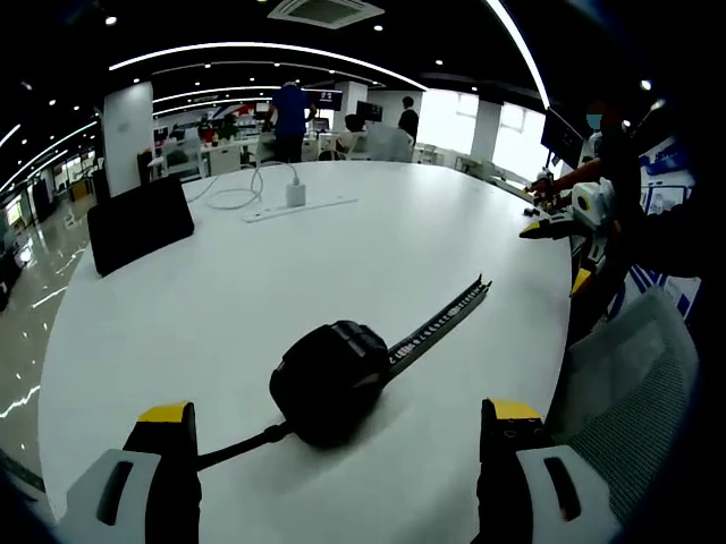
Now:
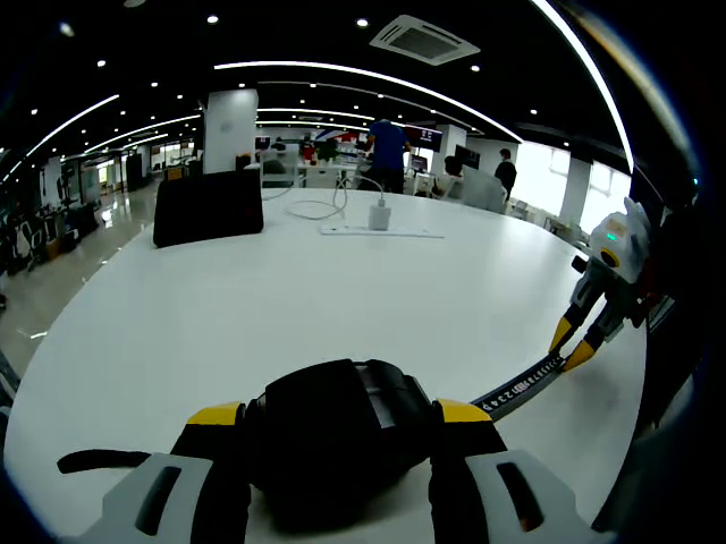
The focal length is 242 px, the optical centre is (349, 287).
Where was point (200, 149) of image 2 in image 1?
[100, 156]
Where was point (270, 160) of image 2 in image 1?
[173, 151]
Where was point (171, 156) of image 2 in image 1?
[74, 172]
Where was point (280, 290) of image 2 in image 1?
[234, 284]
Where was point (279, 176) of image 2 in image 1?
[184, 165]
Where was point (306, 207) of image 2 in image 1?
[226, 198]
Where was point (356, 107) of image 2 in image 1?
[252, 78]
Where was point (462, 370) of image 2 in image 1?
[399, 311]
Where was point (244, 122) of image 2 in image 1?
[141, 118]
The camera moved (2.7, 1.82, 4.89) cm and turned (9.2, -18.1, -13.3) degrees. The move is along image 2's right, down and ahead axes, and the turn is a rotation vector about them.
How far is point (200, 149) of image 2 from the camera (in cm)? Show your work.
Same point in image 1: (100, 156)
Lens distortion: too large to triangulate
Depth ~ 417.8 cm
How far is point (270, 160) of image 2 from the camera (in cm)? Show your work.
Same point in image 1: (173, 151)
Lens distortion: too large to triangulate
Depth ~ 267.1 cm
